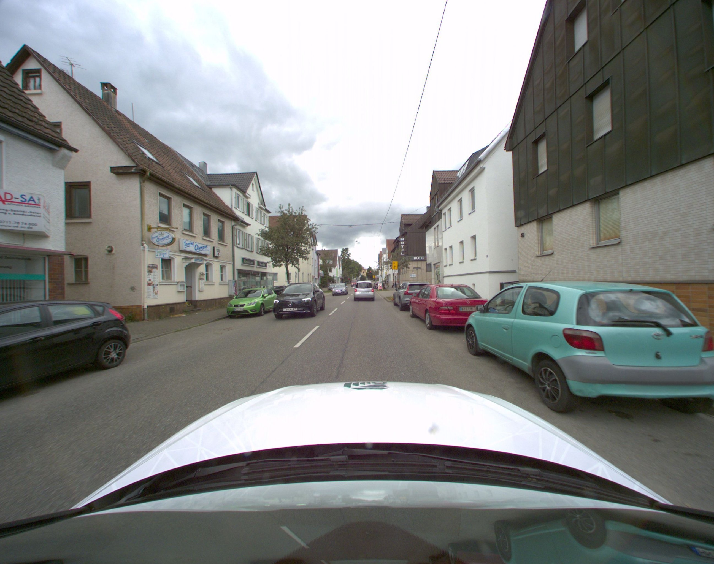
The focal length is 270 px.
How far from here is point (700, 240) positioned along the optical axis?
5.01m

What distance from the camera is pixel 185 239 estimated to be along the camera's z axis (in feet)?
46.6

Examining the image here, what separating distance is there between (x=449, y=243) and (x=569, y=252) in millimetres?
11762

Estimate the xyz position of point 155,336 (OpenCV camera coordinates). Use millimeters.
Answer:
(-6968, 1858, 9032)

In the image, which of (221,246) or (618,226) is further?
(221,246)

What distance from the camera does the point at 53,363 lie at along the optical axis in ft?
14.3

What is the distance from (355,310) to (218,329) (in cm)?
660

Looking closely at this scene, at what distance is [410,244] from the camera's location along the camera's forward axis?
126ft

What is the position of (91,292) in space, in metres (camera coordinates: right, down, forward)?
(-11.41, 0.48, 11.25)

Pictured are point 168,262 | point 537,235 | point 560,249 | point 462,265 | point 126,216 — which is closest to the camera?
point 560,249

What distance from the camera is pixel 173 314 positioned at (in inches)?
512

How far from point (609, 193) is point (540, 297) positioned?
543 centimetres

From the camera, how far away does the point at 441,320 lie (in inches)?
294

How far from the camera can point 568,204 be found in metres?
8.12

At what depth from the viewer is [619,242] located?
6.59 metres

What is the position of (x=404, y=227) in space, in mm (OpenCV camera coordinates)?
(6528, -8051, 41361)

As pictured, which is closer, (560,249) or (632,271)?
(632,271)

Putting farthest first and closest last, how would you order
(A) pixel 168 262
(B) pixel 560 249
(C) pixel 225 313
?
(C) pixel 225 313, (A) pixel 168 262, (B) pixel 560 249

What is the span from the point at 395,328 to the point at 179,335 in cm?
732

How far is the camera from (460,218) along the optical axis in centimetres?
1787

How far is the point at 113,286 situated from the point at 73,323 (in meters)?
8.41

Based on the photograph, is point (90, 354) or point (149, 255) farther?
point (149, 255)

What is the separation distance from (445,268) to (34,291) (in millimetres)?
21100
